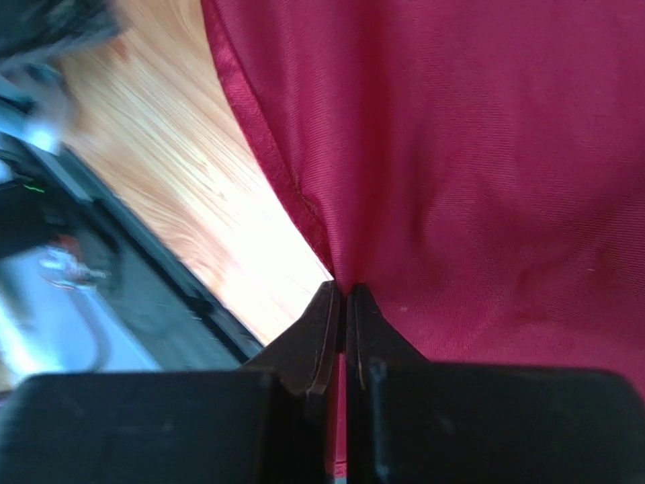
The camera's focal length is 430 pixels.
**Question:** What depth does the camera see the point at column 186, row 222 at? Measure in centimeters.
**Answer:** 27.2

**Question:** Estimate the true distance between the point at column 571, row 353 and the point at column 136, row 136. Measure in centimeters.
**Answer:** 25.7

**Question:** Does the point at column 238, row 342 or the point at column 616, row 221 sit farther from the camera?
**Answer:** point at column 238, row 342

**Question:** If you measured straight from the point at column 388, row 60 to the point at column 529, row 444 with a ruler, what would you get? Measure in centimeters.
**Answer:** 12.4

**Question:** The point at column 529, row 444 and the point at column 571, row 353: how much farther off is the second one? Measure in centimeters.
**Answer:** 10.5

